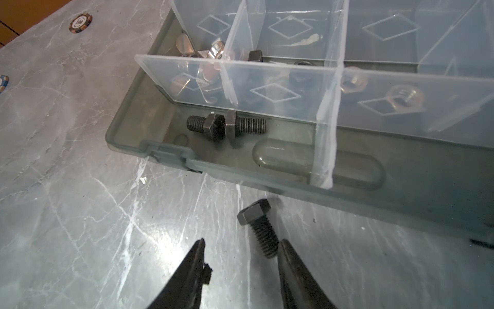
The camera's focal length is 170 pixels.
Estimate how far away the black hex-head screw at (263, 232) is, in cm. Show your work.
Actual span ≈ 3.5 cm
Edge pixels: (250, 205), (274, 256)
Span in pixels = √((274 - 250)² + (256 - 205)²) = 56 px
Distance from the camera = focal length × actual span / span in pixels = 170 × 3.5 / 56 = 10.6 cm
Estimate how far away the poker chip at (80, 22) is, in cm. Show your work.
Actual span ≈ 4.0 cm
Edge pixels: (70, 30), (91, 15)
Span in pixels = √((91 - 70)² + (30 - 15)²) = 26 px
Distance from the camera = focal length × actual span / span in pixels = 170 × 4.0 / 26 = 26.2 cm
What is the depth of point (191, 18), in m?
0.159
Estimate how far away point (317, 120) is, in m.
0.139
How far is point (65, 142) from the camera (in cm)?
20.1
